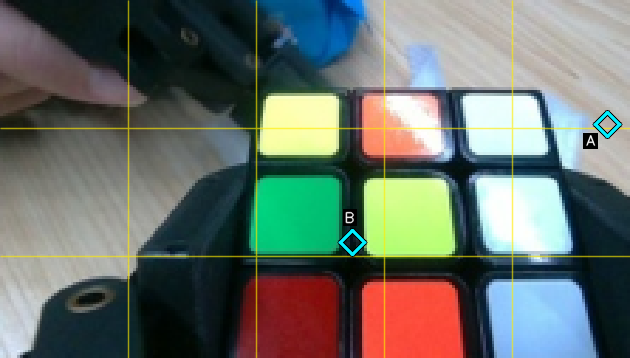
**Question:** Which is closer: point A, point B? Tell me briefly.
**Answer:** Point B, it seems.

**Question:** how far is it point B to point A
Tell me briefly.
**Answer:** Roughly 21.4 centimetres in a straight line.

